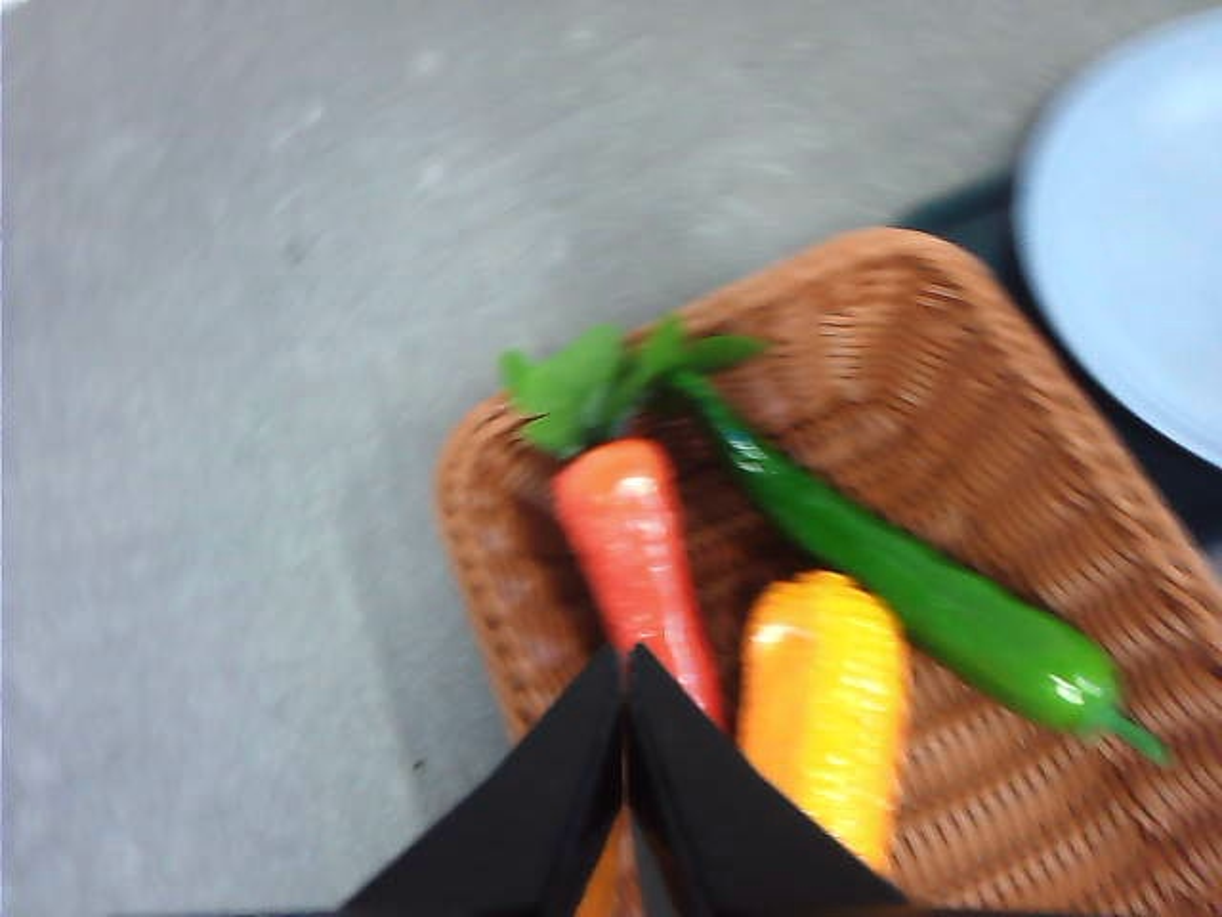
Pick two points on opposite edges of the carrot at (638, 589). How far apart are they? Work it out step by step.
Real size ≈ 3.3 cm
Endpoints: (594, 599), (692, 577)
Apparent size = sqrt((692 - 594)^2 + (599 - 577)^2) = 100 px
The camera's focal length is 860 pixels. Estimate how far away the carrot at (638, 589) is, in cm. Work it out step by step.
Depth = focal length * real size / apparent size = 860 * 3.3 / 100 = 28.4 cm
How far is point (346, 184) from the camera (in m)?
0.442
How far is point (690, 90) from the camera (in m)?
0.423
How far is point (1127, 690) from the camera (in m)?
0.262
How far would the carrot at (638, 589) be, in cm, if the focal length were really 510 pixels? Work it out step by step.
Depth = focal length * real size / apparent size = 510 * 3.3 / 100 = 16.8 cm
